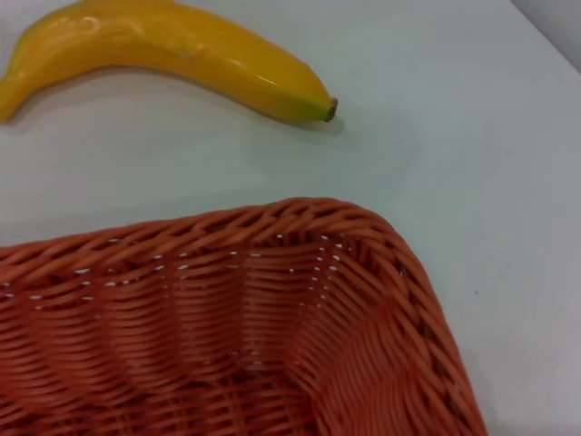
Tell me the distance from the viewpoint to the orange basket @ (272, 344). Tell me briefly. Answer: Approximately 226 mm.
Camera-wise, the banana @ (173, 50) or the spot at pixel (53, 270), which is closer? Tell me briefly. Answer: the spot at pixel (53, 270)
distance the banana @ (173, 50) and the orange basket @ (272, 344)
Tell me briefly. Answer: Straight line: 170 mm.
Let me know the depth of the spot at pixel (497, 236). Tell me briefly. Answer: Roughly 292 mm.
Tell me how far it is between the spot at pixel (397, 291) and the spot at pixel (32, 15). Tell me briefly. Answer: approx 295 mm
Identify the one closer to the camera: the spot at pixel (32, 15) or the spot at pixel (166, 209). Tell me briefly. Answer: The nearer one is the spot at pixel (166, 209).
